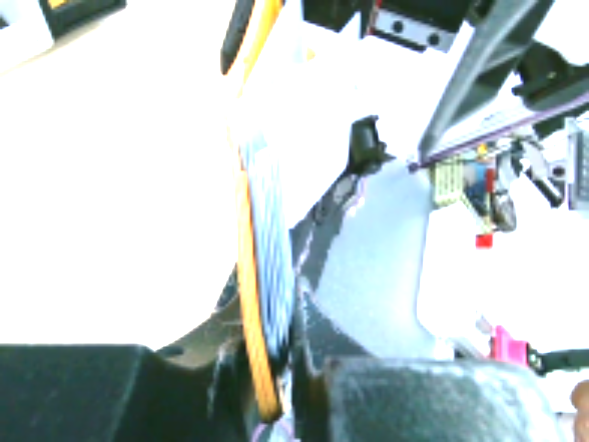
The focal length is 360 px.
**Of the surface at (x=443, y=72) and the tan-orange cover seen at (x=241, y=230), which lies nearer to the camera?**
The tan-orange cover seen at (x=241, y=230)

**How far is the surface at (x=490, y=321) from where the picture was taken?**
~102.2 centimeters

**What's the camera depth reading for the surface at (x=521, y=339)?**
~98.9 centimeters

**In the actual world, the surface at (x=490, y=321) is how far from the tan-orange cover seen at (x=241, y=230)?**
~113.0 centimeters

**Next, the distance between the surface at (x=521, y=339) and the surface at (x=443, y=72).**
~75.1 centimeters

